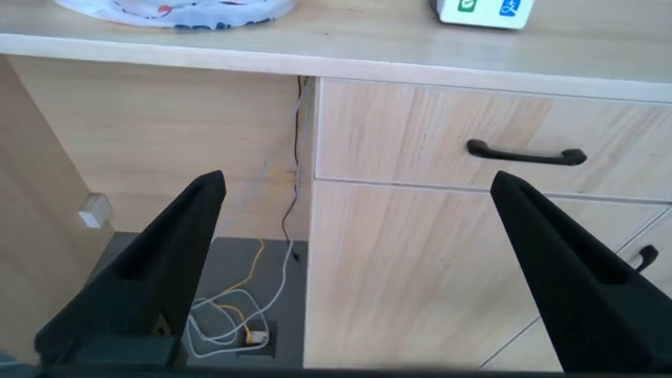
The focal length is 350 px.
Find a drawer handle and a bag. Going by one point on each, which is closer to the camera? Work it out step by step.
Drawer handle: pixel (572, 158), depth ≈ 37.2 cm
Bag: pixel (208, 15), depth ≈ 30.8 cm
Depths: 30.8 < 37.2
Closer: bag
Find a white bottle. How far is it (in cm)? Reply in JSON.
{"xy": [484, 16], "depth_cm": 35.7}
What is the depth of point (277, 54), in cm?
29.8
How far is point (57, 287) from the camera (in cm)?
101.1
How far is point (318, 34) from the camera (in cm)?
32.1
